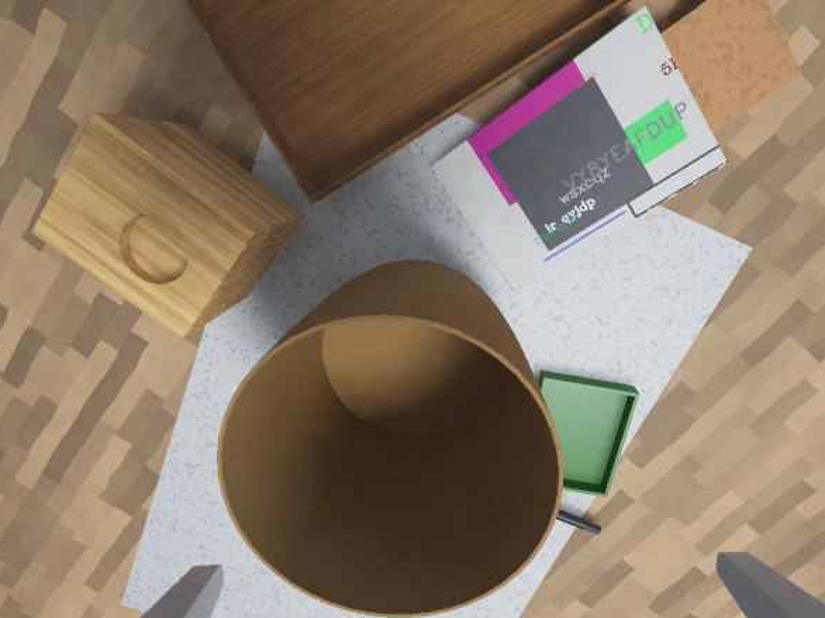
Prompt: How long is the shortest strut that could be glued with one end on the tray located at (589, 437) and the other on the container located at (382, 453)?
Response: About 2 cm.

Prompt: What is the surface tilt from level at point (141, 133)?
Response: About 90°.

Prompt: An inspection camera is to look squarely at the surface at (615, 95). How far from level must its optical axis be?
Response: About 81°.

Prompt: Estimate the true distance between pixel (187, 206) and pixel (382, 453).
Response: About 15 cm.

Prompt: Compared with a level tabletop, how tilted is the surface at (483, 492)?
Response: About 88°.

